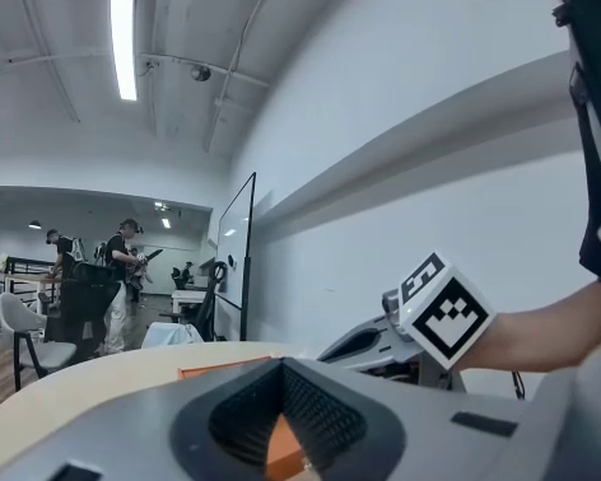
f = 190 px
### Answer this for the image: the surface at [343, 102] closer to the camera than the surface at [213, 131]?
Yes

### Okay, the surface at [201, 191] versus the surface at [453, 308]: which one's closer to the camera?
surface at [453, 308]

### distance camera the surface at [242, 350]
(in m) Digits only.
0.64

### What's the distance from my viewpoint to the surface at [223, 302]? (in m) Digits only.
2.73

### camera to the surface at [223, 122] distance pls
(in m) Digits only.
2.44

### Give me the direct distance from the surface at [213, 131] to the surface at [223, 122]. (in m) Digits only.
0.27

